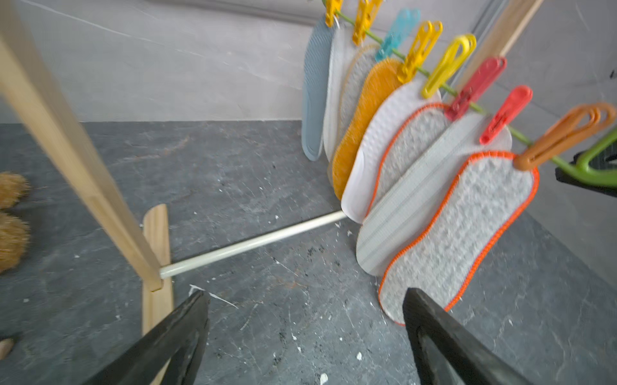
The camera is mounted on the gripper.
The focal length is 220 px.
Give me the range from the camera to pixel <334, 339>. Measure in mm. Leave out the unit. 276
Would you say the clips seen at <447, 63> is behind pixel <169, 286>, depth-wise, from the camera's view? nope
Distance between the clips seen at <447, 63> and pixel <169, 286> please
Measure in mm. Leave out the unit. 384
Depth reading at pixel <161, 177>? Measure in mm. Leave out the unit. 388
